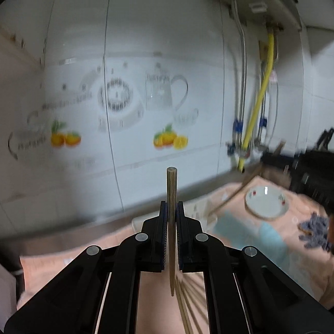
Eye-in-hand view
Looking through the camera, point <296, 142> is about 19.1 in away.
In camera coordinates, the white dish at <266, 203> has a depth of 20.3 in.
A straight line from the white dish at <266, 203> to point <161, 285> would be 18.6 in long.
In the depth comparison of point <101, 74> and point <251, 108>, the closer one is point <101, 74>.
